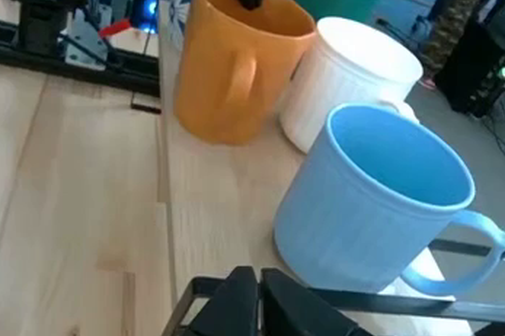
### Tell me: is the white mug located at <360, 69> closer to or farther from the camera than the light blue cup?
Farther

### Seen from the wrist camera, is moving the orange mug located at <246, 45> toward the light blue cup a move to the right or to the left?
Right

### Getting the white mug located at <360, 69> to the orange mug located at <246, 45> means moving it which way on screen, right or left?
Left

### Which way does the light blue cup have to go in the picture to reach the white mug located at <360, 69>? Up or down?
Up

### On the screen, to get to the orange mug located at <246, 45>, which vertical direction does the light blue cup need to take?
Up

